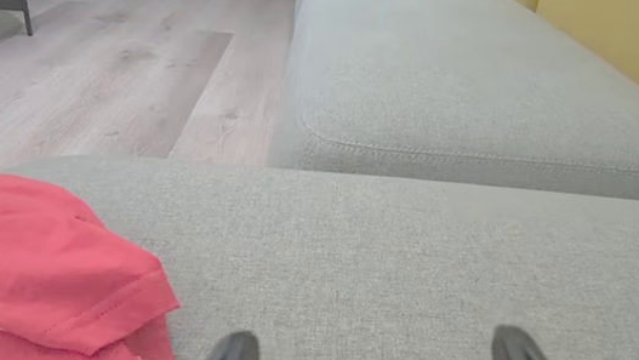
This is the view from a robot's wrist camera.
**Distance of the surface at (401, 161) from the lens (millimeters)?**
635

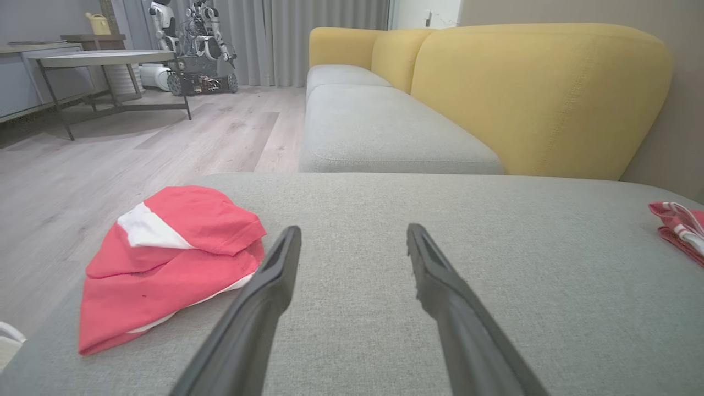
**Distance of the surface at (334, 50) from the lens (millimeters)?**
2626

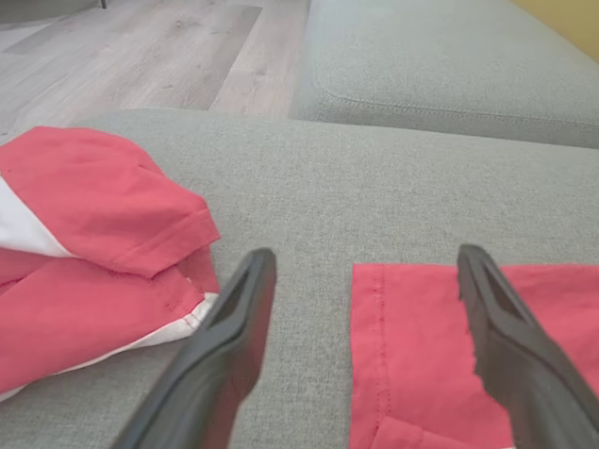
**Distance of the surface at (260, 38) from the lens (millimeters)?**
1880

